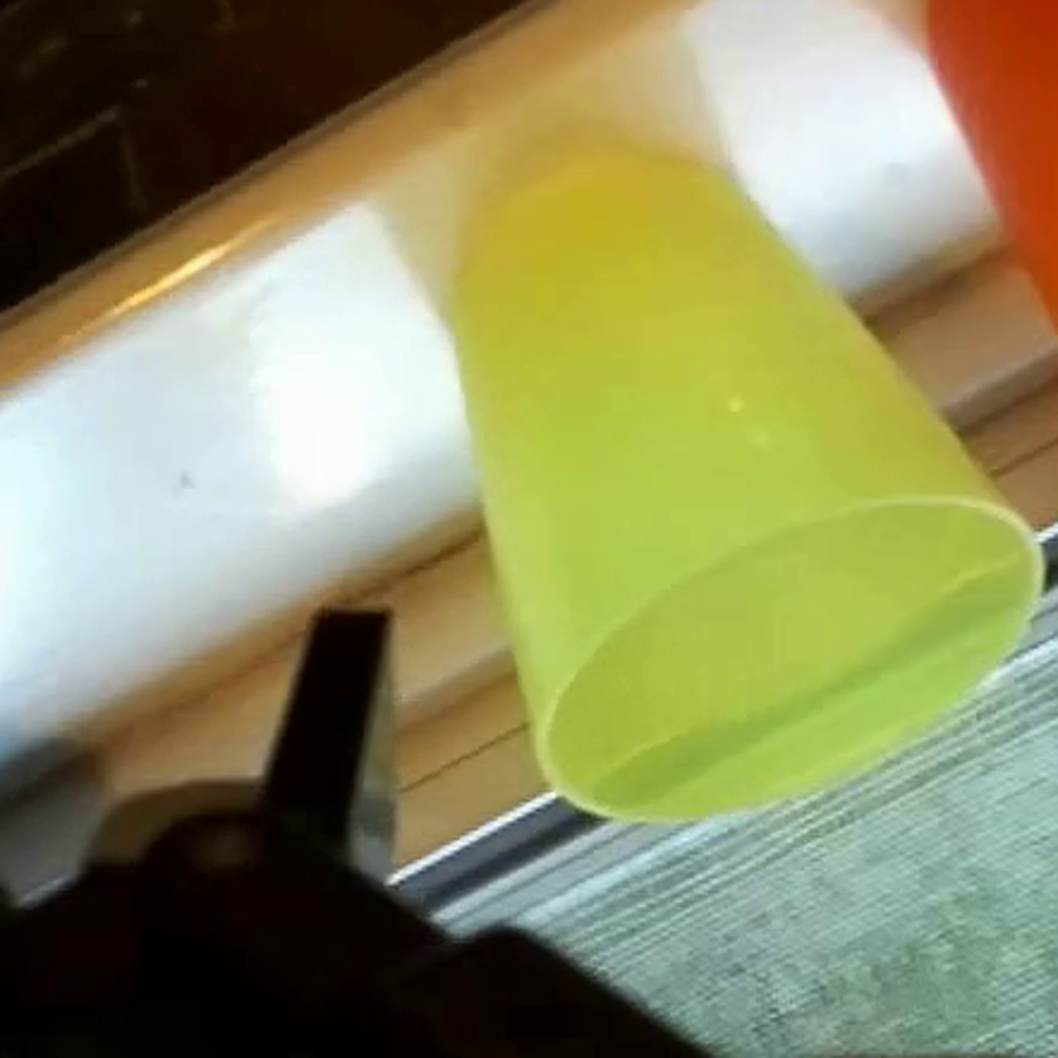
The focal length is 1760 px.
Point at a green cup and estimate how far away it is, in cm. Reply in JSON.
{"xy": [640, 372], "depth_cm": 25.1}
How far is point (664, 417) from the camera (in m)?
0.24
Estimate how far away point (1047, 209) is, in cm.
24.0
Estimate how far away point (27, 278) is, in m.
0.33
